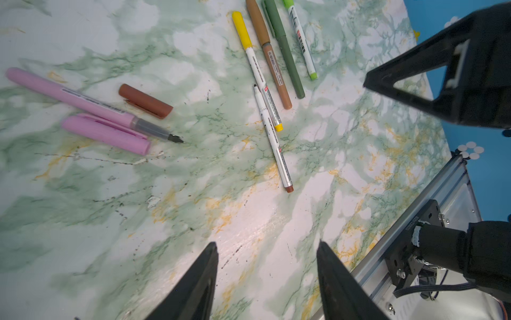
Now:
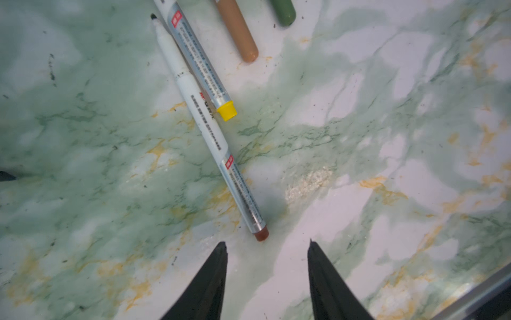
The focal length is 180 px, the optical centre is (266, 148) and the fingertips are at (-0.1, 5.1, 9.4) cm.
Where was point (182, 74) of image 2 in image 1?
[265, 108]
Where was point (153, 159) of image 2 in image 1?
[243, 144]
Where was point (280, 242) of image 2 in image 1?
[295, 198]
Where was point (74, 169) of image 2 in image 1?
[207, 143]
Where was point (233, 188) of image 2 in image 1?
[280, 162]
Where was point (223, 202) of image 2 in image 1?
[272, 172]
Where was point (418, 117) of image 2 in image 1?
[347, 144]
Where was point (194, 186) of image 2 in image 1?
[259, 161]
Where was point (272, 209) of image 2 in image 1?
[292, 179]
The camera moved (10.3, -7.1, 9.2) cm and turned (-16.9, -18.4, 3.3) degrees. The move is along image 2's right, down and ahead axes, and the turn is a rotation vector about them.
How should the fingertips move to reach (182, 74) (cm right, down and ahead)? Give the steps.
Same point in image 1: (265, 108)
Lens distortion: small
Corrected for the turn = (265, 108) rotated by (16.9, 18.4, -3.3) degrees = (324, 40)
Disparity in x = 324 − 182 = 142 px
Pixels from centre = 324 − 266 = 58 px
Depth = (focal length × move right − pixels from centre × move ahead) ÷ disparity = (180 × 10.3 − 58 × 9.2) ÷ 142 = (1854 − 533.6) ÷ 142 = 1320.4 ÷ 142 = 9.3 cm
Right of the camera ≈ -4.4 cm
Down from the camera ≈ -3.6 cm
From the fingertips = (right, down, depth) − fingertips = (-4.4, -3.6, 9.3) − (-0.1, 5.1, 9.4) = (-4.3, -8.7, -0.1) cm
Would the fingertips close on that exact spot? no
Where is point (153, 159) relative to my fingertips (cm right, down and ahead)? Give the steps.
Same point in image 1: (243, 144)
Lens distortion: small
Corrected for the turn = (243, 144) rotated by (16.9, 18.4, -3.3) degrees = (300, 88)
Disparity in x = 300 − 153 = 147 px
Pixels from centre = 300 − 266 = 34 px
Depth = (focal length × move right − pixels from centre × move ahead) ÷ disparity = (180 × 10.3 − 34 × 9.2) ÷ 147 = (1854 − 312.8) ÷ 147 = 1541.2 ÷ 147 = 10.5 cm
Right of the camera = (x − centre x) × depth ÷ focal length = (153 − 266) × 10.5 ÷ 180 = -6.6 cm
Down from the camera = (y − centre y) × depth ÷ focal length = (159 − 148) × 10.5 ÷ 180 = 0.6 cm
From the fingertips = (right, down, depth) − fingertips = (-6.6, 0.6, 10.5) − (-0.1, 5.1, 9.4) = (-6.5, -4.5, 1.1) cm
Would the fingertips close on that exact spot? no
